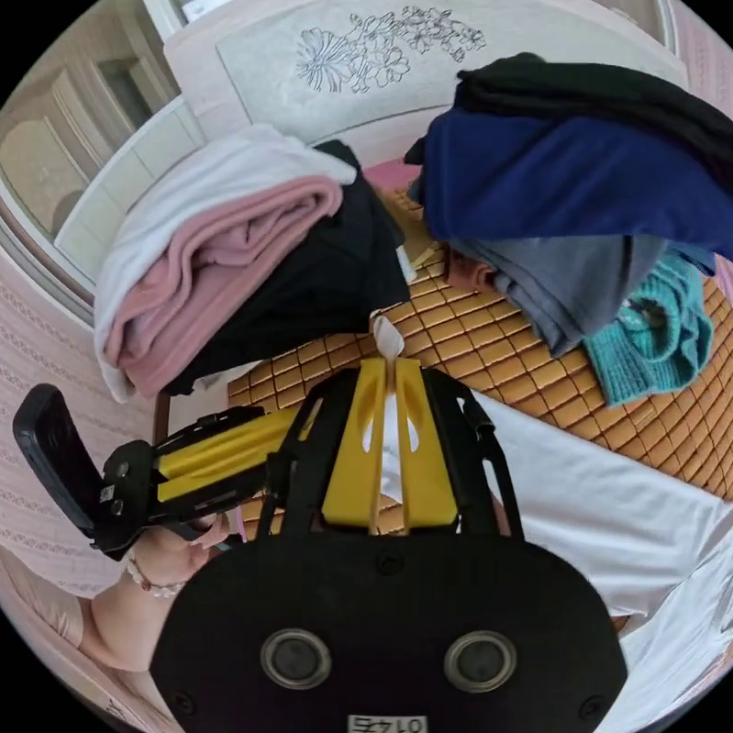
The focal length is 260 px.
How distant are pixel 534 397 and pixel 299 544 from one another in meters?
0.239

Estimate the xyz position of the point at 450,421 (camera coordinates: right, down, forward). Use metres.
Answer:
(0.028, 0.018, 0.081)

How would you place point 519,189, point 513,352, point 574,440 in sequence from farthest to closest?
point 513,352, point 574,440, point 519,189

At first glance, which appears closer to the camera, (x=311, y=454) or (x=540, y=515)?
(x=311, y=454)

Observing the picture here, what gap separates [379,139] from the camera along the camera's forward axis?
0.434 meters

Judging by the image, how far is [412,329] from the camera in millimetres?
276

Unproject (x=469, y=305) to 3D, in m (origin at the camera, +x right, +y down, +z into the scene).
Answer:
(0.115, -0.069, 0.270)

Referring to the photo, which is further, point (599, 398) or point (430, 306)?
point (430, 306)

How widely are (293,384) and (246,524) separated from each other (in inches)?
6.70

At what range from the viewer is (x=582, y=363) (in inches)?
8.11

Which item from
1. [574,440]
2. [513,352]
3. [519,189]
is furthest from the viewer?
[513,352]

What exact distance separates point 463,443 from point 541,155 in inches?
7.88

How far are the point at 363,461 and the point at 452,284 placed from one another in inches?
10.25

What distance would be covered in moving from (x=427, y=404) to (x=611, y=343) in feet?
0.828

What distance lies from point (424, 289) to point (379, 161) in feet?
1.379

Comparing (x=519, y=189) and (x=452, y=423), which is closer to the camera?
(x=452, y=423)

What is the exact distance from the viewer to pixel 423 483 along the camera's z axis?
66 mm

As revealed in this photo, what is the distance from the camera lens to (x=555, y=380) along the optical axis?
0.211m

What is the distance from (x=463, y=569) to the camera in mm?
41

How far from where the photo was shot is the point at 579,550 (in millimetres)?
139

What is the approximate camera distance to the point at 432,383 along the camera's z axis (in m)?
0.098

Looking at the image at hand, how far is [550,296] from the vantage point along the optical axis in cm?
18.0

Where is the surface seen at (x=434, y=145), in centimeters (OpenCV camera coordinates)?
(5.1, -17.9, 15.7)
